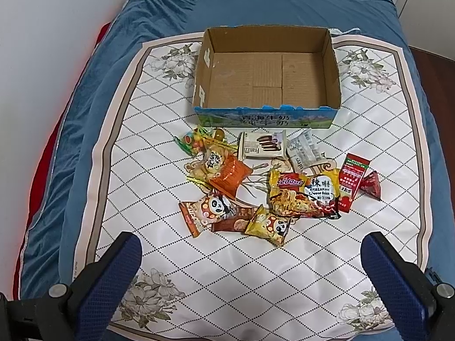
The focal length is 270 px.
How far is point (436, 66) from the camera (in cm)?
179.4
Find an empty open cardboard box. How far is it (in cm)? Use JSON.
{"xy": [268, 77], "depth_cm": 71.7}
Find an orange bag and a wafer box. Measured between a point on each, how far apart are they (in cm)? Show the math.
Orange bag: at (231, 173), depth: about 60.2 cm
Wafer box: at (264, 144), depth: about 65.7 cm
Difference across the image: about 10.0 cm
Depth difference = 65.7 - 60.2 = 5.5 cm
Distance = sqrt(difference across the image^2 + depth difference^2) = sqrt(10.0^2 + 5.5^2) = 11.4 cm
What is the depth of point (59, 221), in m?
0.65
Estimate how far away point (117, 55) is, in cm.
99.1
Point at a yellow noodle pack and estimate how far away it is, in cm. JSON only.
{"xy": [303, 192], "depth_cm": 59.8}
